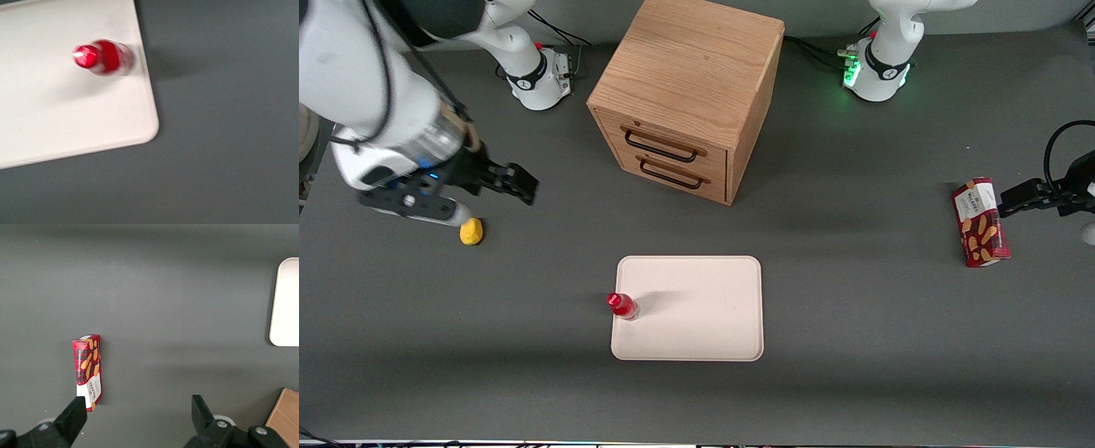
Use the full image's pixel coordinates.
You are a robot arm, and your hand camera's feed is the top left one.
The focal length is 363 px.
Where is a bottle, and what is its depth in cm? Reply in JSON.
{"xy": [103, 56], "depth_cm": 45.5}
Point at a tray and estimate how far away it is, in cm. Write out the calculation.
Location: (7, 108)
Edge pixels: (19, 2), (50, 159)
Apparent size = √((50 - 19)² + (159 - 2)²) = 160 px
Real size ≈ 26.8 cm
Depth = focal length × real size / apparent size = 363 × 26.8 / 160 = 60.8 cm
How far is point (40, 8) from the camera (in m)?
0.589
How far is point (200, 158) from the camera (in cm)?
63.3
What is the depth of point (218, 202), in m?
0.647
